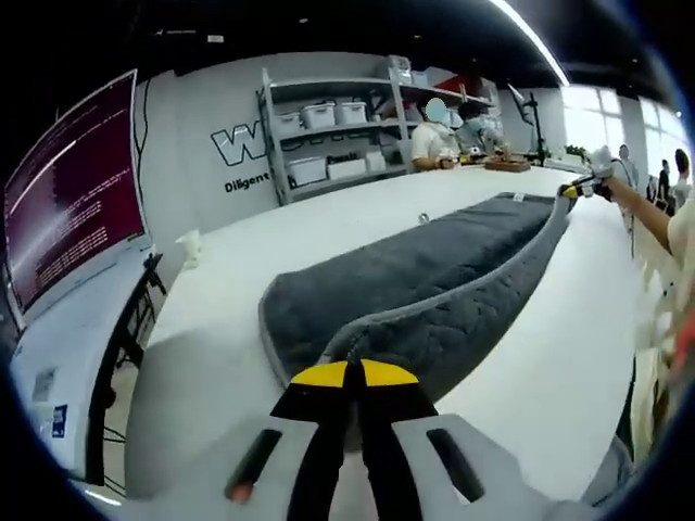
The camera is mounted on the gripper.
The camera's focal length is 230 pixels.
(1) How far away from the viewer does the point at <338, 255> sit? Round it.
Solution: About 0.39 m from the camera.
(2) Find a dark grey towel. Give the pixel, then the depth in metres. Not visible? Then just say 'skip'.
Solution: <429, 271>, 0.27 m
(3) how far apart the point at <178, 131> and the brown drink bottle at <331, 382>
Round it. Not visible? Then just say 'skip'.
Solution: skip
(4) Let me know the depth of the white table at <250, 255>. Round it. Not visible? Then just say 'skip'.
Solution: It's roughly 0.49 m from the lens.
